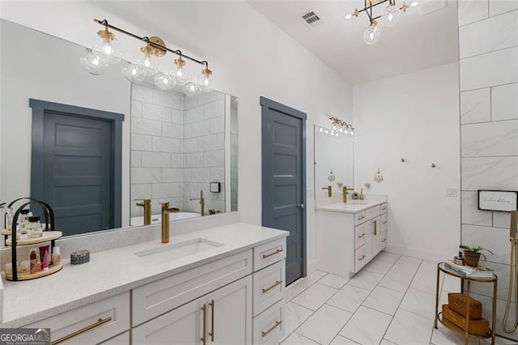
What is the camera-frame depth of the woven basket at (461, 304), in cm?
196.0
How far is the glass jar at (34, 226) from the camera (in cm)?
115.0
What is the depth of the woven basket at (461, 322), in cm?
187.4
